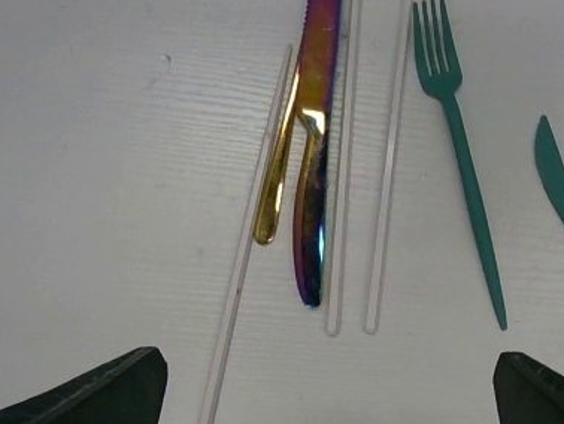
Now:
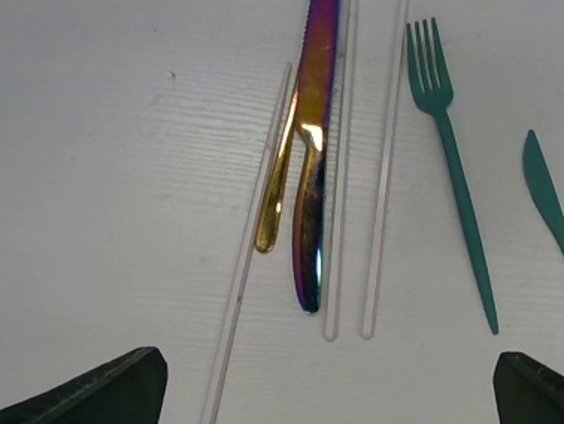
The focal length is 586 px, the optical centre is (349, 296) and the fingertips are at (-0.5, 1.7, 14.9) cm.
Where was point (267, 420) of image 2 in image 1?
[268, 417]
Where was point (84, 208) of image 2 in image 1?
[78, 198]
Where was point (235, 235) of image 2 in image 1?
[233, 225]
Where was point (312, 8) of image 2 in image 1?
out of view
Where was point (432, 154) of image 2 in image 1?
[439, 141]
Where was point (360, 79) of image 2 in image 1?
[364, 62]
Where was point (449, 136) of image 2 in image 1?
[457, 122]
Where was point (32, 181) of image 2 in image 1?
[25, 170]
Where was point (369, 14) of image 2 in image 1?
out of view
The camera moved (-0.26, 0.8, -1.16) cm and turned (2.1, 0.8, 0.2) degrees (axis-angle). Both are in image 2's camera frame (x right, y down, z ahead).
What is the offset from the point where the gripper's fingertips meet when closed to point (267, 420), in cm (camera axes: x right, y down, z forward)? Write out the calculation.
Same point in image 1: (268, 417)
Lens distortion: small
With the camera's turn undone = (268, 417) rotated by (-2.1, -0.8, -0.2) degrees = (259, 440)
Disparity in y = 440 − 420 = 20 px
Pixels from centre = 440 − 296 = 144 px
Depth = (focal length × move down − pixels from centre × move ahead) / disparity = (586 × 0.8 − 144 × (-1.16)) / 20 = (468.8 − (-167.04)) / 20 = 635.84 / 20 = 31.8 cm
Right of the camera = (x − centre x) × depth / focal length = (267 − 349) × 31.8 / 586 = -4.4 cm
Down from the camera = (y − centre y) × depth / focal length = (420 − 296) × 31.8 / 586 = 6.7 cm
Offset = (right, down, depth) − fingertips = (-4.4, 6.7, 31.8) − (-0.5, 1.7, 14.9) = (-3.9, 5.0, 16.9) cm
Would the fingertips close on that exact spot? no
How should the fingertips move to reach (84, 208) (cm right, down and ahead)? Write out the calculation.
Same point in image 1: (78, 198)
Lens distortion: small
With the camera's turn undone = (78, 198) rotated by (-2.1, -0.8, -0.2) degrees = (69, 220)
Disparity in x = 69 − 84 = -15 px
Pixels from centre = 69 − 349 = -280 px
Depth = (focal length × move right − pixels from centre × move ahead) / disparity = (586 × (-0.26) − (-280) × (-1.16)) / (-15) = (-152.36 − 324.8) / (-15) = -477.16 / (-15) = 31.8 cm
Right of the camera = (x − centre x) × depth / focal length = (84 − 349) × 31.8 / 586 = -14.4 cm
Down from the camera = (y − centre y) × depth / focal length = (208 − 296) × 31.8 / 586 = -4.8 cm
Offset = (right, down, depth) − fingertips = (-14.4, -4.8, 31.8) − (-0.5, 1.7, 14.9) = (-13.9, -6.5, 16.9) cm
Would the fingertips close on that exact spot? no
